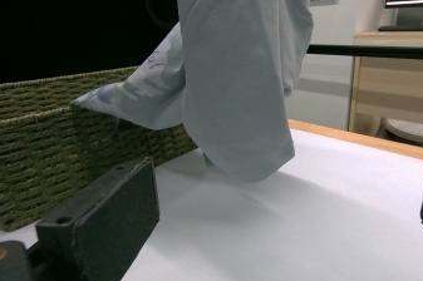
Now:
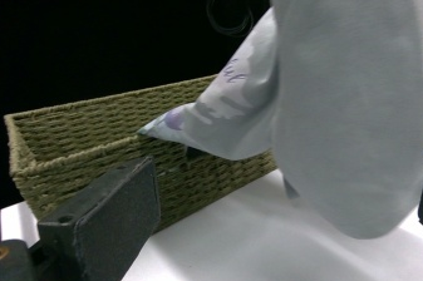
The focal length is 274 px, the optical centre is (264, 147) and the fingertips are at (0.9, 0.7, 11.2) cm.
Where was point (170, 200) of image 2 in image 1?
[103, 166]
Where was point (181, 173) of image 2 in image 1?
[113, 143]
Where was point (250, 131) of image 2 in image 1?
[168, 107]
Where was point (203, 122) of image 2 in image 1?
[130, 98]
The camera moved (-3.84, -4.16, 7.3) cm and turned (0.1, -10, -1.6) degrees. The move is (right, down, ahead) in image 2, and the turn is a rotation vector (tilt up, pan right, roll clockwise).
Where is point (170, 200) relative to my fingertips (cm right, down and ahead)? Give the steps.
In image 1: (103, 166)
Lens distortion: small
Without the rotation = (103, 166) rotated by (-0.1, 10, 1.6) degrees = (161, 161)
Parallax in y = 161 - 200 = -39 px
Pixels from centre = 161 - 147 = 14 px
Depth = (focal length * move down - pixels from centre * move ahead) / parallax = (274 * (-4.16) - 14 * 7.3) / (-39) = (-1139.84 - 102.2) / (-39) = -1242.04 / (-39) = 31.8 cm
Right of the camera = (x - centre x) * depth / focal length = (170 - 264) * 31.8 / 274 = -10.9 cm
Down from the camera = (y - centre y) * depth / focal length = (200 - 147) * 31.8 / 274 = 6.2 cm
Offset = (right, down, depth) - fingertips = (-10.9, 6.2, 31.8) - (0.9, 0.7, 11.2) = (-11.8, 5.5, 20.6) cm
Would closing now pinch that exact spot? no
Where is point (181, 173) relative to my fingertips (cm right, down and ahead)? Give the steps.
In image 1: (113, 143)
Lens distortion: small
Without the rotation = (113, 143) rotated by (-0.1, 10, 1.6) degrees = (171, 140)
Parallax in y = 140 - 173 = -33 px
Pixels from centre = 140 - 147 = -7 px
Depth = (focal length * move down - pixels from centre * move ahead) / parallax = (274 * (-4.16) - (-7) * 7.3) / (-33) = (-1139.84 - (-51.1)) / (-33) = -1088.74 / (-33) = 33.0 cm
Right of the camera = (x - centre x) * depth / focal length = (181 - 264) * 33.0 / 274 = -10.0 cm
Down from the camera = (y - centre y) * depth / focal length = (173 - 147) * 33.0 / 274 = 3.1 cm
Offset = (right, down, depth) - fingertips = (-10.0, 3.1, 33.0) - (0.9, 0.7, 11.2) = (-10.9, 2.4, 21.8) cm
Would closing now pinch that exact spot? no
